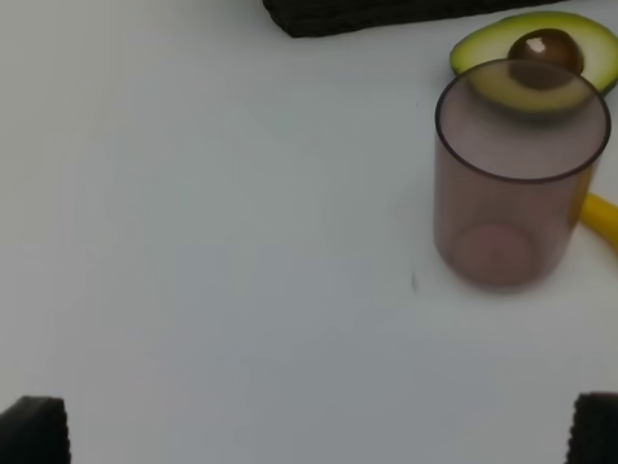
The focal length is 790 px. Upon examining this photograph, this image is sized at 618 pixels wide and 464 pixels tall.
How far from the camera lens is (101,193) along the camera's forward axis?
417 mm

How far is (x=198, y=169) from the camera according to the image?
425mm

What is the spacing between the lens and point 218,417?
0.344 metres

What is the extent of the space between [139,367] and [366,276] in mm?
115

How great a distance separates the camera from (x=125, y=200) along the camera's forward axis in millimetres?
414

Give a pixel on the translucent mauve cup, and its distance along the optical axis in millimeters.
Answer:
[518, 193], 305 millimeters

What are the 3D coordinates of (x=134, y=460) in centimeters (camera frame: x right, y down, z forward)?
(-7.4, 9.7, 33.5)

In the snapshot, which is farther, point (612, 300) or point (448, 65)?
point (448, 65)

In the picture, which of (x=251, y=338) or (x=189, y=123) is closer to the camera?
(x=251, y=338)

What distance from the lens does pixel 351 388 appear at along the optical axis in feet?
1.147

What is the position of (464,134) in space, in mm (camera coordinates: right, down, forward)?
(66, -42, 338)

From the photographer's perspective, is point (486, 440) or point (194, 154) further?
point (194, 154)

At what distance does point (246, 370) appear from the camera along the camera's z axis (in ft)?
1.169

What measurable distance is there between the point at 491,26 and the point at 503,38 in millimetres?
13

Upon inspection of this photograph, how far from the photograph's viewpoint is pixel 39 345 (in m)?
0.367

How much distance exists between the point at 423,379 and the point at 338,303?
5.3 cm

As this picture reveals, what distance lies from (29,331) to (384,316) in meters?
0.167

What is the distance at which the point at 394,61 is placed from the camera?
0.467 meters
